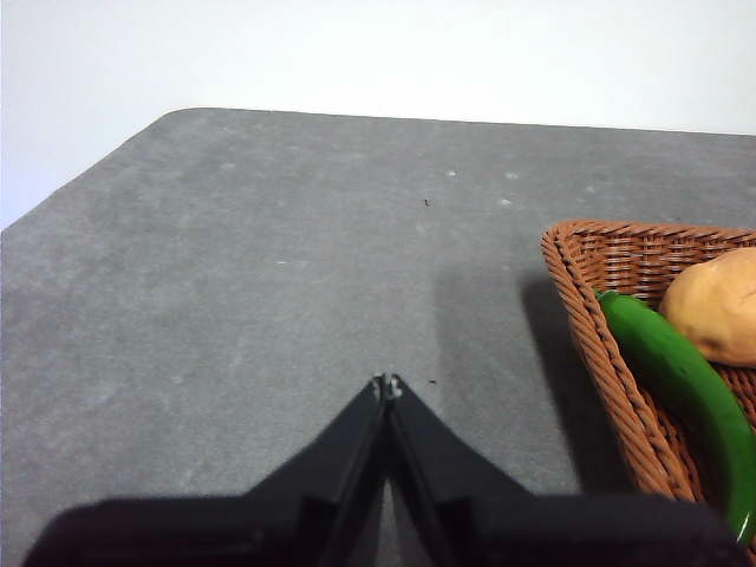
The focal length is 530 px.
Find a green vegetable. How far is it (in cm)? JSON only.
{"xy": [685, 396], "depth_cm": 25.4}
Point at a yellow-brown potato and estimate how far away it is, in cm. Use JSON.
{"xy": [715, 305], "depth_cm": 28.7}
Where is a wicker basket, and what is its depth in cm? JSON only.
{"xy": [591, 307], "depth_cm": 26.6}
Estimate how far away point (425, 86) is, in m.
0.710
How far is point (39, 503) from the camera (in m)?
0.229
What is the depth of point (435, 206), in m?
0.499
